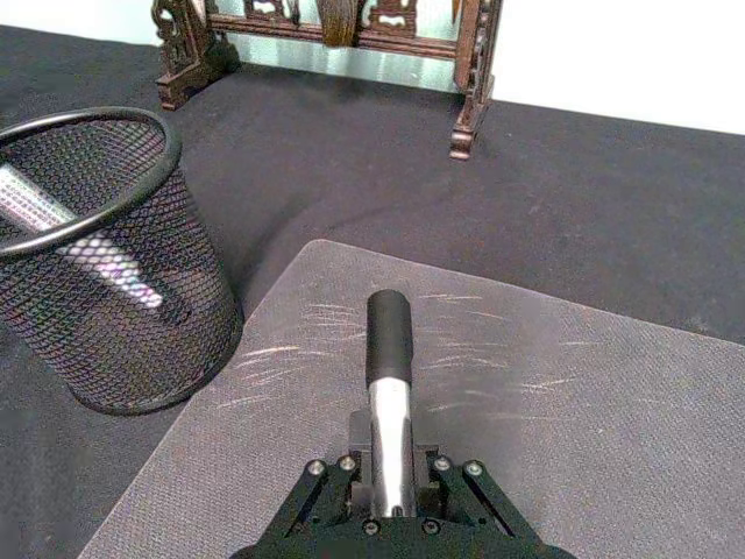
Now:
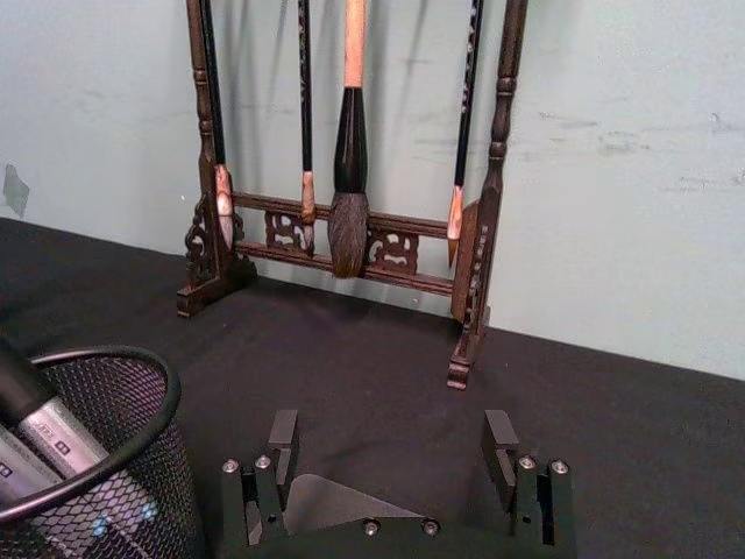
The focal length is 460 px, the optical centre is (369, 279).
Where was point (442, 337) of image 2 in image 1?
[444, 111]
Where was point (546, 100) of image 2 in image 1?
out of view
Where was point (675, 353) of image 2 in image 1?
[687, 112]
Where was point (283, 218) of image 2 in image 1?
out of view
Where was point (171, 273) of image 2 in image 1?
[147, 64]
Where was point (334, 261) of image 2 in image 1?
[324, 26]
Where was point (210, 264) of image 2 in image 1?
[185, 46]
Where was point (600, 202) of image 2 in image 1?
out of view
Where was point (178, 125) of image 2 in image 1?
out of view
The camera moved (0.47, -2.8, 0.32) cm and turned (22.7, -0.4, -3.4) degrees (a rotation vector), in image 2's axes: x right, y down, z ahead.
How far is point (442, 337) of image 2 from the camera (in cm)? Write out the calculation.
Match in image 1: (444, 111)
Lens distortion: small
Without the rotation = (444, 111) rotated by (-22.7, 0.4, 3.4) degrees = (447, 304)
Shift in y = 304 - 337 = -33 px
Pixels from centre = 304 - 279 = 25 px
Depth = (focal length · move down - pixels from centre · move ahead) / shift = (460 · (-2.8) - 25 · 0.32) / (-33) = (-1288 - 8) / (-33) = -1296 / (-33) = 39.3 cm
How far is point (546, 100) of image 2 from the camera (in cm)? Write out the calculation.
Match in image 1: out of view, so can't triangulate
Depth by eye ≈ 32.9 cm
